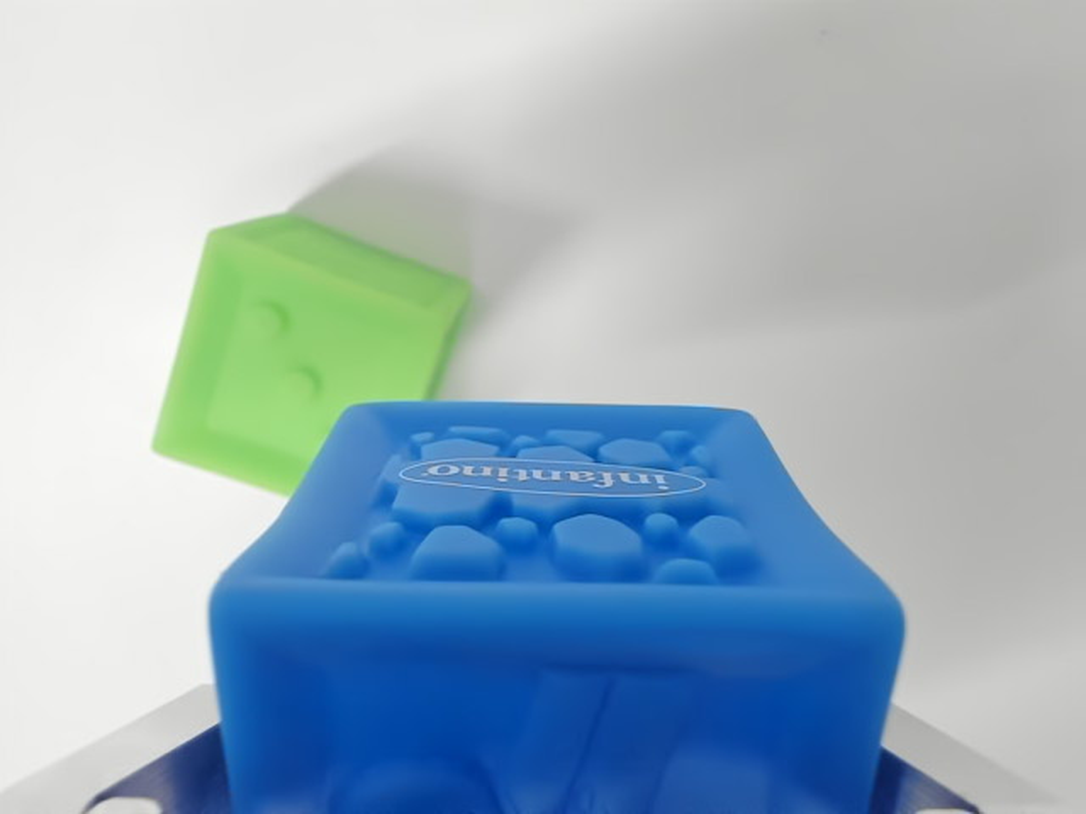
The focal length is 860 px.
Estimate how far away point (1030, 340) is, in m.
0.24
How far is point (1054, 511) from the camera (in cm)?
25.4
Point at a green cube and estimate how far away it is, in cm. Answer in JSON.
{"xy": [311, 323], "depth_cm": 19.1}
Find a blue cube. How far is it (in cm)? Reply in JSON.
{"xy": [506, 609], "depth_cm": 7.1}
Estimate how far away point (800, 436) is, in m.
0.25
